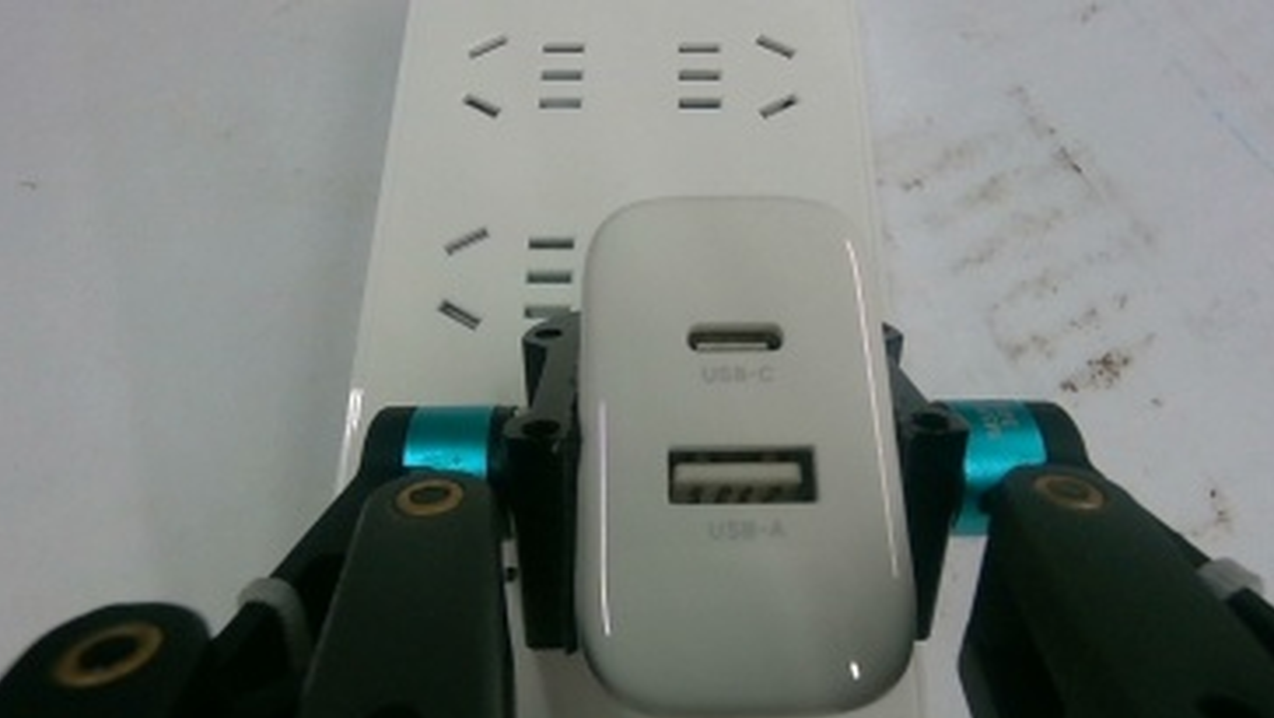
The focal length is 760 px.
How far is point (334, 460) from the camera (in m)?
0.15
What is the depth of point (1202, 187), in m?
0.17
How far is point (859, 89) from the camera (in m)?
0.14
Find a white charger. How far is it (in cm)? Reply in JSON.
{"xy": [743, 558], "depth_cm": 7.7}
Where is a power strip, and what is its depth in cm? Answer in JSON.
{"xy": [586, 106], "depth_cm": 13.8}
